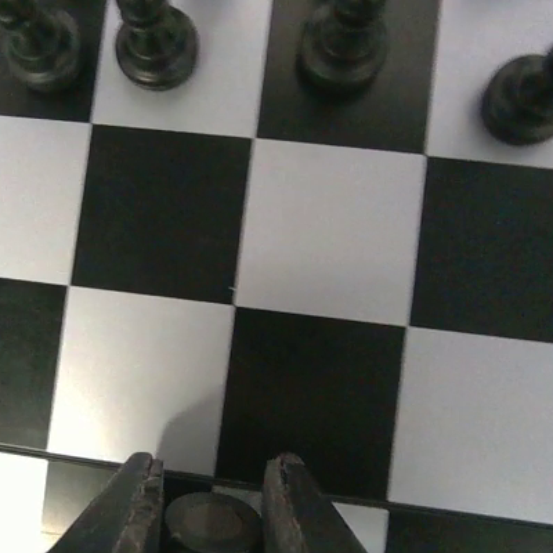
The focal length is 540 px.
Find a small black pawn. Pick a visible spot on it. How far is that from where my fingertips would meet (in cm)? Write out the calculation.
Where the fingertips would meet: at (219, 477), depth ≈ 9.6 cm
Small black pawn: at (342, 53), depth ≈ 9.3 cm
Ahead = object depth − fingertip depth = 9.3 − 9.6 = -0.3 cm
Right of the fingertips ≈ 2.1 cm
Down from the fingertips ≈ -7.4 cm
Straight-line distance = √(ahead² + right² + down²) = √((-0.3)² + 2.1² + (-7.4)²) = 7.7 cm
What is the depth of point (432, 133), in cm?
9.9
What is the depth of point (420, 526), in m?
0.096
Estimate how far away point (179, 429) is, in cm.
10.0
